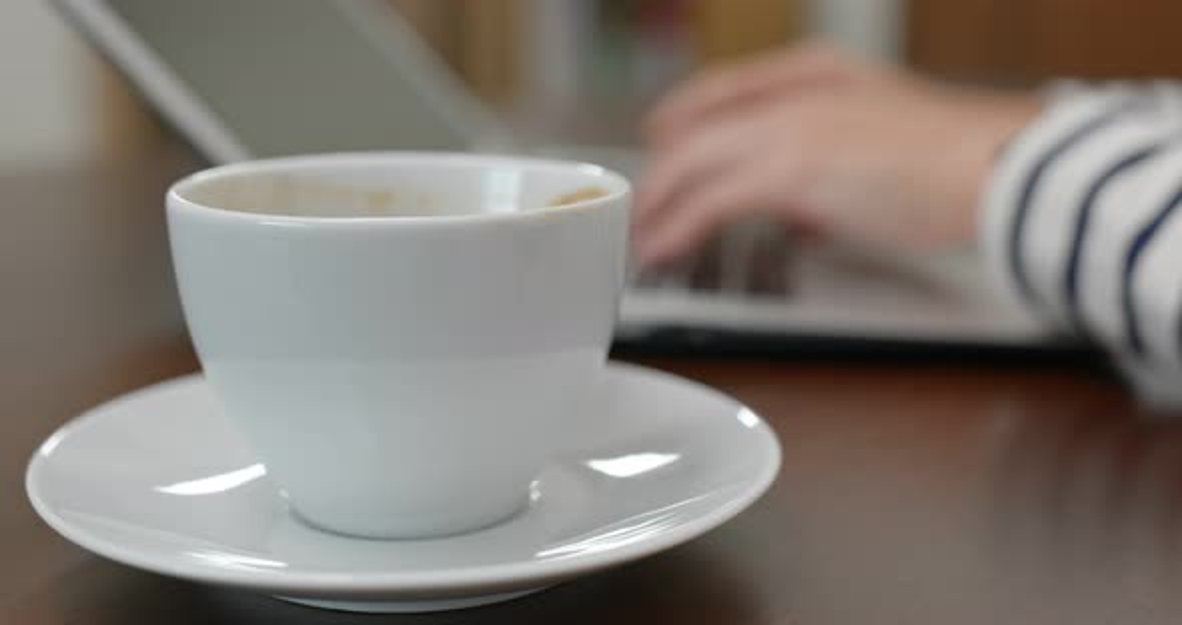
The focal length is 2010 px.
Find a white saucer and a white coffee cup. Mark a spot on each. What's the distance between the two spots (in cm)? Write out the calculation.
White saucer: pixel (255, 539), depth ≈ 38.9 cm
White coffee cup: pixel (401, 325), depth ≈ 37.1 cm
Difference in the image plane ≈ 5.1 cm
Depth difference = 38.9 - 37.1 = 1.8 cm
Total distance = sqrt(difference in the image plane^2 + depth difference^2) = sqrt(5.1^2 + 1.8^2) = 5.4 cm
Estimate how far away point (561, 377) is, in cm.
39.9
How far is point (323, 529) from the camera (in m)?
0.401
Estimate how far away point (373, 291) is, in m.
0.368
